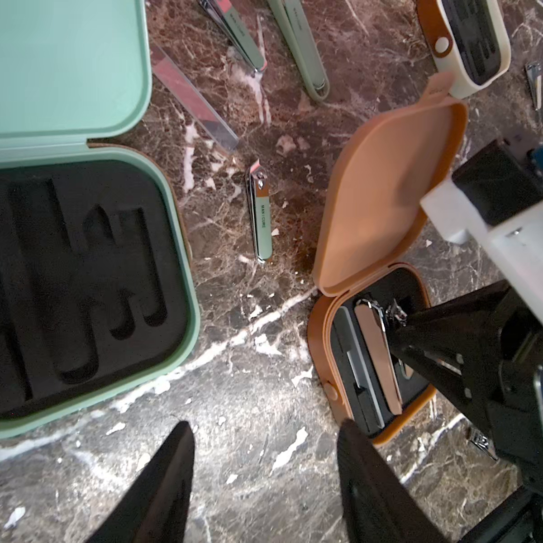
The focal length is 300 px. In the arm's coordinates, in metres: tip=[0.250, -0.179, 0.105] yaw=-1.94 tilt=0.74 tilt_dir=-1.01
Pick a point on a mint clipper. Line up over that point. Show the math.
Mint clipper: pixel (259, 216)
Spot straight below the gripper: (187, 372)
Error right in the picture ≈ 0.041 m
Error up in the picture ≈ 0.088 m
Picture right, in the arm's axes = (cos(yaw), sin(yaw)) = (cos(-1.94), sin(-1.94)) = (-0.361, -0.933)
Picture up, in the arm's axes = (-sin(yaw), cos(yaw)) = (0.933, -0.361)
Move = error right * picture right + error up * picture up = 0.041 * (-0.361, -0.933) + 0.088 * (0.933, -0.361) = (0.067, -0.070) m
Target = tip + move = (0.250, -0.179) + (0.067, -0.070) = (0.317, -0.249) m
Distance to move = sqrt(0.067^2 + (-0.070)^2) = 0.097 m
Lined up before moving (within 0.02 m)? 0.097 >= 0.02, so no
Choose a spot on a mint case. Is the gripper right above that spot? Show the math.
Mint case: pixel (187, 282)
Spot straight below the gripper: (187, 372)
Error right in the picture ≈ -0.006 m
Error up in the picture ≈ 0.048 m
Picture right, in the arm's axes = (cos(yaw), sin(yaw)) = (cos(-1.94), sin(-1.94)) = (-0.361, -0.933)
Picture up, in the arm's axes = (-sin(yaw), cos(yaw)) = (0.933, -0.361)
Move = error right * picture right + error up * picture up = -0.006 * (-0.361, -0.933) + 0.048 * (0.933, -0.361) = (0.047, -0.012) m
Target = tip + move = (0.250, -0.179) + (0.047, -0.012) = (0.297, -0.191) m
Distance to move = sqrt(0.047^2 + (-0.012)^2) = 0.049 m
Lined up (within 0.02 m)? 0.049 >= 0.02, so no
